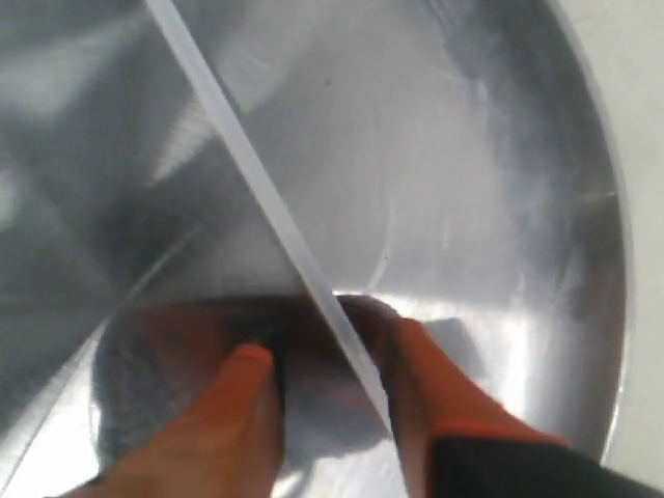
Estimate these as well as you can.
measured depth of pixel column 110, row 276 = 11.6 cm
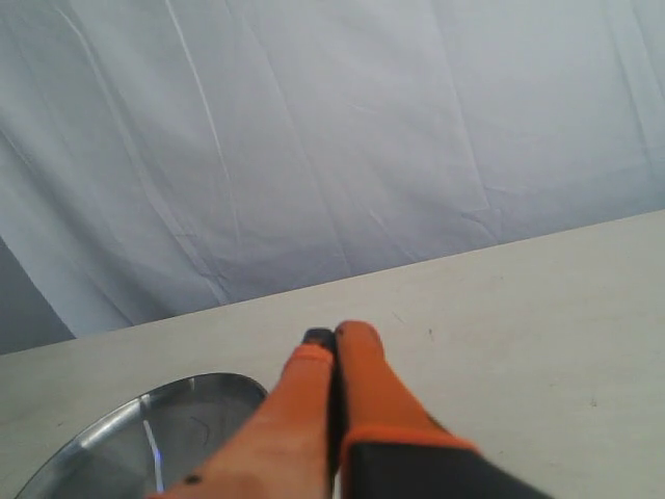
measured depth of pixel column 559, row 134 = 75.4 cm
